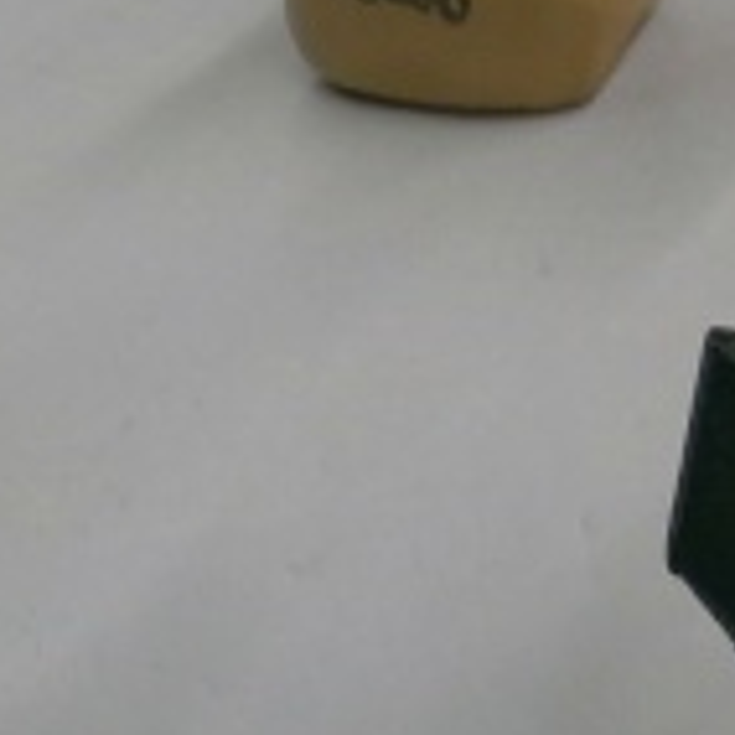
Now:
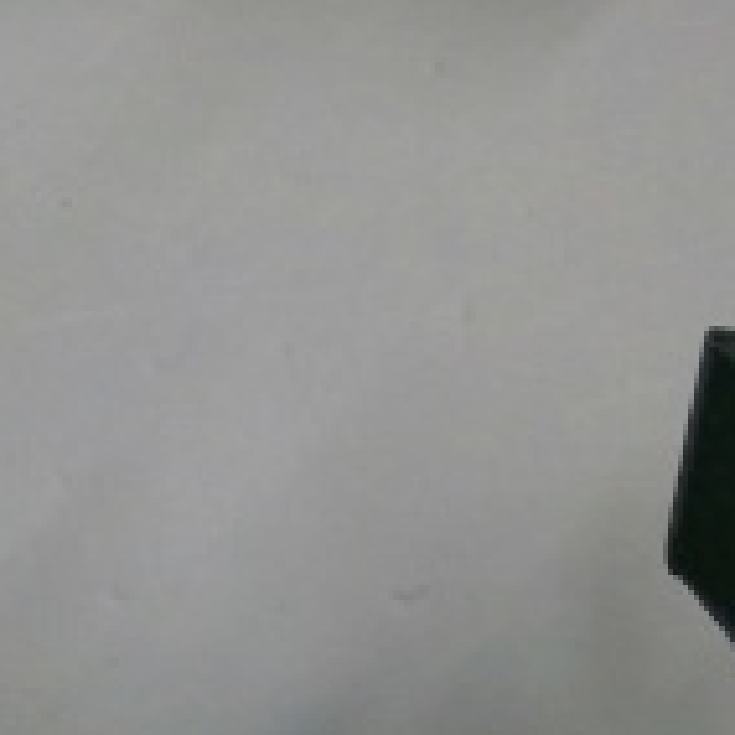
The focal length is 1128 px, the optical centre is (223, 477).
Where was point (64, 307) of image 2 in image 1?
[196, 508]
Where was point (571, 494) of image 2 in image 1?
[695, 713]
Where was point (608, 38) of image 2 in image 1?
[704, 241]
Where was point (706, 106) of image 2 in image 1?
out of view
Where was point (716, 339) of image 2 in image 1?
on the gripper
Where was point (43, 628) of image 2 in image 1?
out of view
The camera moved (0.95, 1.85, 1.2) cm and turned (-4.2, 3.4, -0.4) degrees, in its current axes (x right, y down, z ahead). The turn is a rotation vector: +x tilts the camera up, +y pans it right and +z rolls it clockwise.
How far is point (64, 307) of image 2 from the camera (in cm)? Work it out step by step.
Same point in image 1: (196, 508)
Lens distortion: small
Without the rotation = (196, 508) rotated by (4.2, -3.4, 0.4) degrees = (129, 425)
Disparity in y = 425 - 307 = 118 px
Pixels from centre = 425 - 477 = -52 px
Depth = (focal length * move down - pixels from centre * move ahead) / disparity = (1128 * 1.85 - (-52) * 1.2) / 118 = (2086.8 - (-62.4)) / 118 = 2149.2 / 118 = 18.2 cm
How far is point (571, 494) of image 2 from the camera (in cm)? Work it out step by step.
Same point in image 1: (695, 713)
Lens distortion: small
Without the rotation = (695, 713) rotated by (4.2, -3.4, 0.4) degrees = (612, 626)
Disparity in y = 626 - 494 = 132 px
Pixels from centre = 626 - 477 = 149 px
Depth = (focal length * move down - pixels from centre * move ahead) / disparity = (1128 * 1.85 - 149 * 1.2) / 132 = (2086.8 - 178.8) / 132 = 1908 / 132 = 14.5 cm
